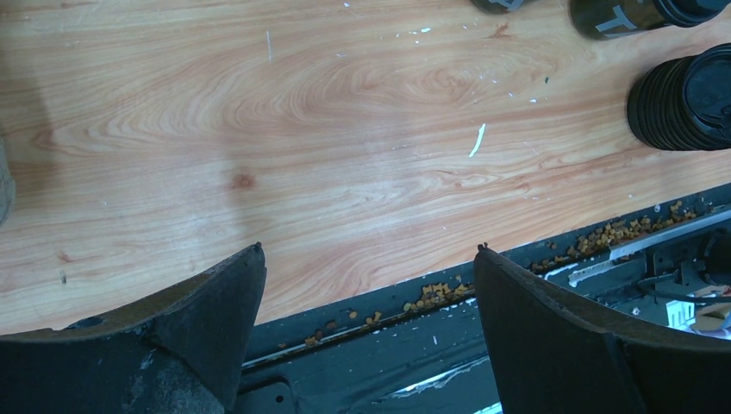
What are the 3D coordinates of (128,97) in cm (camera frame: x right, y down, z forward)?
(-17.0, -8.0, 25.8)

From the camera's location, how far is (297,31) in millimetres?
287

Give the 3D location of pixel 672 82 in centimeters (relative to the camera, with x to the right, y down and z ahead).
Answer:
(27.8, -11.9, 34.1)

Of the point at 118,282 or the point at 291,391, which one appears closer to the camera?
the point at 118,282

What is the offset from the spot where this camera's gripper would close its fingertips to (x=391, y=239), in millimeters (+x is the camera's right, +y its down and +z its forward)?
(19, 8, 179)

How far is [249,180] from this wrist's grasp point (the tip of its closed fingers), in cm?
17.2

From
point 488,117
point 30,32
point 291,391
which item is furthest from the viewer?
point 488,117

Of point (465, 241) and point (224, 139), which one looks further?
point (465, 241)

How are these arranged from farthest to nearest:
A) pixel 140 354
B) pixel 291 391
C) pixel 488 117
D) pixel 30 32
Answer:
pixel 488 117, pixel 291 391, pixel 30 32, pixel 140 354

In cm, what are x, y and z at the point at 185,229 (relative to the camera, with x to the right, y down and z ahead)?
(-14.0, 1.4, 27.9)

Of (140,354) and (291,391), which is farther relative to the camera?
(291,391)

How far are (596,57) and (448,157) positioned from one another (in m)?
0.195

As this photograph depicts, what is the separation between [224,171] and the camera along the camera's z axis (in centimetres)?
28.2

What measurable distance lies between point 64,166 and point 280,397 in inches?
9.30

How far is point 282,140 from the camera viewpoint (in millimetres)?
292

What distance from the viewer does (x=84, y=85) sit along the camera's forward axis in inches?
9.85

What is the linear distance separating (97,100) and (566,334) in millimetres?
306

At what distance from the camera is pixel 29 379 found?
4.9 centimetres

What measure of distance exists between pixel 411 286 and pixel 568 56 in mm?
273

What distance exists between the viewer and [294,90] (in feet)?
0.955

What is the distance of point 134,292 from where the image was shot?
0.273m

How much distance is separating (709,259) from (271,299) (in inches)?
19.25

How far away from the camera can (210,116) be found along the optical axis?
0.904ft

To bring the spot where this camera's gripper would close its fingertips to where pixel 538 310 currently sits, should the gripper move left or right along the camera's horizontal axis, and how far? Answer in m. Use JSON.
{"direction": "right", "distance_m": 0.043}

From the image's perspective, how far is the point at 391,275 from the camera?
1.090 feet

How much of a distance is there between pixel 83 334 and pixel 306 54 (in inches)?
10.59

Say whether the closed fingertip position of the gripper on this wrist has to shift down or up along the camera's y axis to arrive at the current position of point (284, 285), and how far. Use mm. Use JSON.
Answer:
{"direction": "down", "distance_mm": 44}
